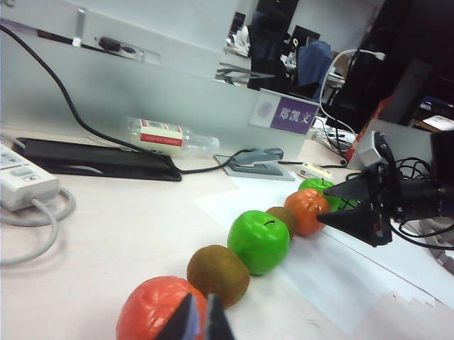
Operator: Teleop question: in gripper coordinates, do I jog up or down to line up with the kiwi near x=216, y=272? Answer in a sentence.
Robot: It's down.
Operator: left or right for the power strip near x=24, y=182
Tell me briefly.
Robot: Confirmed: left.
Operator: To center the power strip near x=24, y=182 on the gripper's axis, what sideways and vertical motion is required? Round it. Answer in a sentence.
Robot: Go 24 cm left and 11 cm down.
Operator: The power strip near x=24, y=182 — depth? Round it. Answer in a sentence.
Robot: It's 38 cm away.
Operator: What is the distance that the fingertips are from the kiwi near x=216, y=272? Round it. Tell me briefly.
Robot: Approximately 25 cm.
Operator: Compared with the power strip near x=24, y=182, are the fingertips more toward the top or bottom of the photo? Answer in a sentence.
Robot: The fingertips are closer to the bottom edge than the power strip near x=24, y=182.
